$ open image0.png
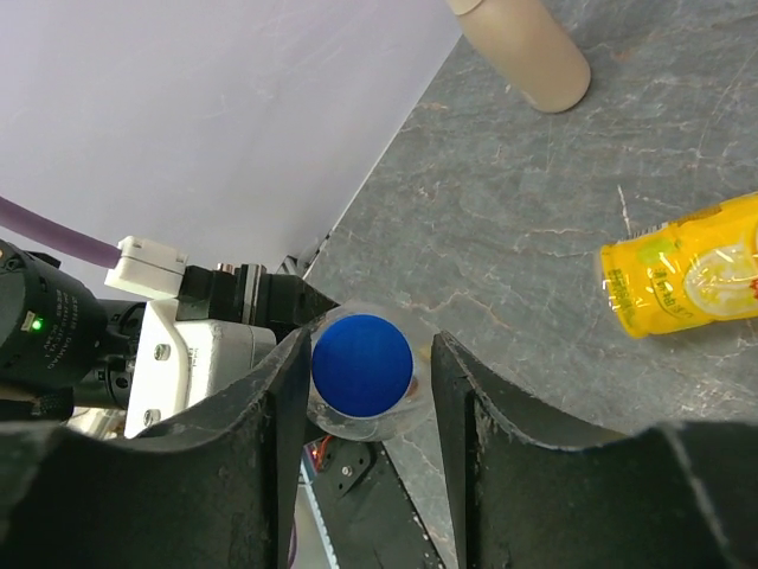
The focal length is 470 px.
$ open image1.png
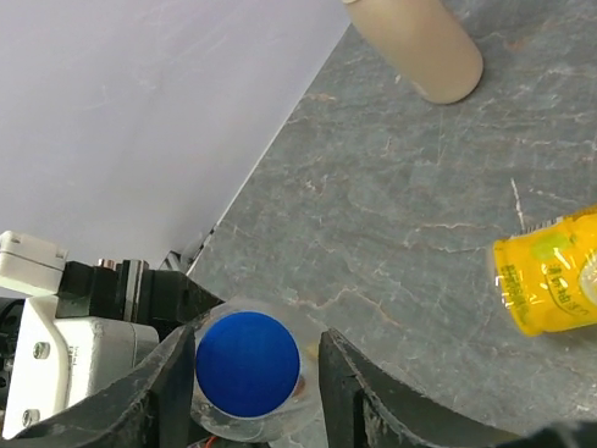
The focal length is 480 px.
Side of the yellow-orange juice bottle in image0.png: right.
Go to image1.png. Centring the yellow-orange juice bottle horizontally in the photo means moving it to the left.
